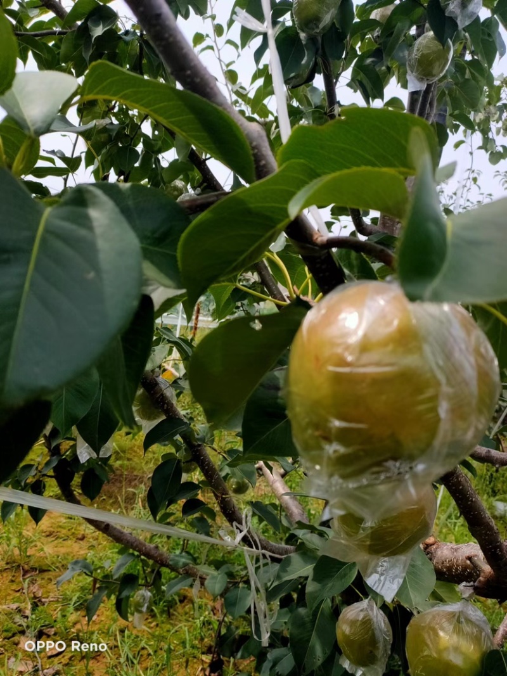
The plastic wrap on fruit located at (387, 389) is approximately 10 centimetres in width.
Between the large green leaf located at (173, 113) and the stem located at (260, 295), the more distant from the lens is the stem.
